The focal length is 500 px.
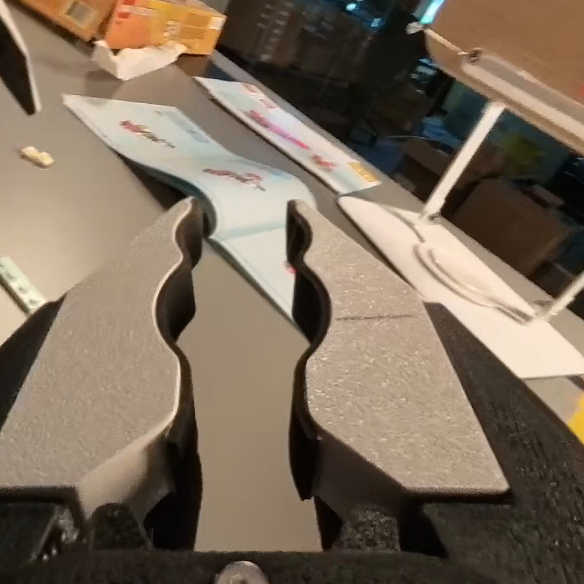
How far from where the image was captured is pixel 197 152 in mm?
411

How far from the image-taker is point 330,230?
0.12 metres

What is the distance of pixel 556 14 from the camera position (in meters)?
0.40

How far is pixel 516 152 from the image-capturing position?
14.379 ft

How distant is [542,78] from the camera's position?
40.3cm

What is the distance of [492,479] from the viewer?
7.0cm

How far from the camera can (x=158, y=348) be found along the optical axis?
0.08 metres
